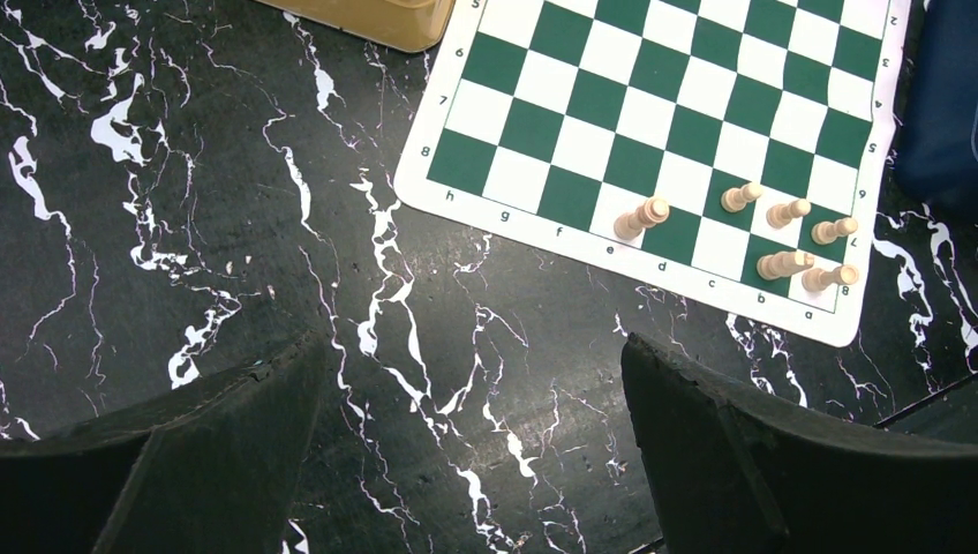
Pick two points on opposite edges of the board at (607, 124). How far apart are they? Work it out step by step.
Physical size: about 33.7 cm
Edge pixels: (425, 91), (881, 174)
Apparent size = sqrt((881 - 425)^2 + (174 - 91)^2) = 463 px
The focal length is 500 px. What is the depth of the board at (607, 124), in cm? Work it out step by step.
Depth = focal length * physical size / apparent size = 500 * 33.7 / 463 = 36.4 cm
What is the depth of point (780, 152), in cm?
35.5
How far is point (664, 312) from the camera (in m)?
0.33
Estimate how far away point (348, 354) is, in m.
0.30
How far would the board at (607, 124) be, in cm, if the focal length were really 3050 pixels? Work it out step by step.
Depth = focal length * physical size / apparent size = 3050 * 33.7 / 463 = 222.0 cm
